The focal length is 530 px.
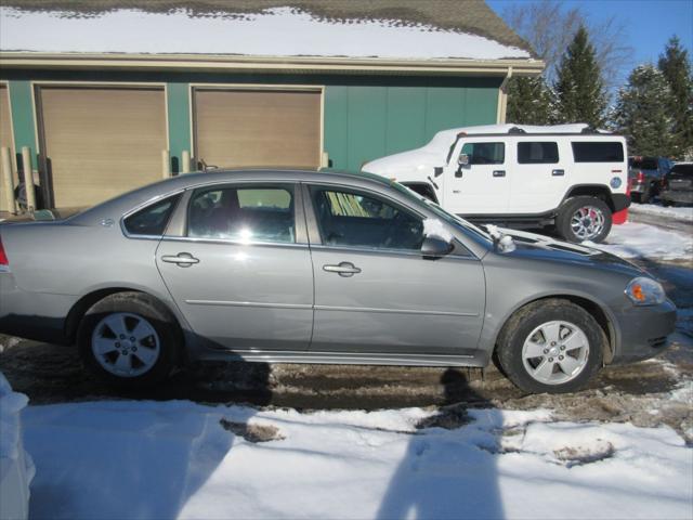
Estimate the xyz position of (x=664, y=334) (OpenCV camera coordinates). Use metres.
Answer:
(2.21, 0.52, 3.66)

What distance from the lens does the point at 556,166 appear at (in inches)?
362

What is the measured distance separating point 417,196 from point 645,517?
237cm

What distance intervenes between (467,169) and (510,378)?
240 inches

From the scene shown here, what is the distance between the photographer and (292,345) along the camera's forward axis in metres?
3.59

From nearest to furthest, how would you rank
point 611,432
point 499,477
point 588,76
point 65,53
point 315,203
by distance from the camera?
point 499,477, point 611,432, point 315,203, point 65,53, point 588,76

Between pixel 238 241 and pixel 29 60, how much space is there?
8.83m

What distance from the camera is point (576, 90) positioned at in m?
29.0

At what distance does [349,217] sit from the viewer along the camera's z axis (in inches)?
157

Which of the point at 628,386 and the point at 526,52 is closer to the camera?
the point at 628,386

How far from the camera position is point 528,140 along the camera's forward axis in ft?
30.2

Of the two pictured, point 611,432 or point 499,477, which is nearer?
point 499,477

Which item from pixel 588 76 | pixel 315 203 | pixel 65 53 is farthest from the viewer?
pixel 588 76

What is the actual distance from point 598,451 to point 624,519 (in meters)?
0.63

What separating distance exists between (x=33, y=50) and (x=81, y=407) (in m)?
9.11

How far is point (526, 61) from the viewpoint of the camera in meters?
9.91

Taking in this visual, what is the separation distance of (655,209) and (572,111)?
551 inches

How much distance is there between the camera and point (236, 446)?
9.22 ft

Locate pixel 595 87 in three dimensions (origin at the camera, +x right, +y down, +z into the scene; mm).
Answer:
(13632, -9474, 28891)

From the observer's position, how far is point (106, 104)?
10.5m

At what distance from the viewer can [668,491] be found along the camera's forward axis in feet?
8.29

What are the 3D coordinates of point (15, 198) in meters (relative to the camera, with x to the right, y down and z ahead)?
(-6.67, -1.23, 10.62)

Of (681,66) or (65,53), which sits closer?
(65,53)
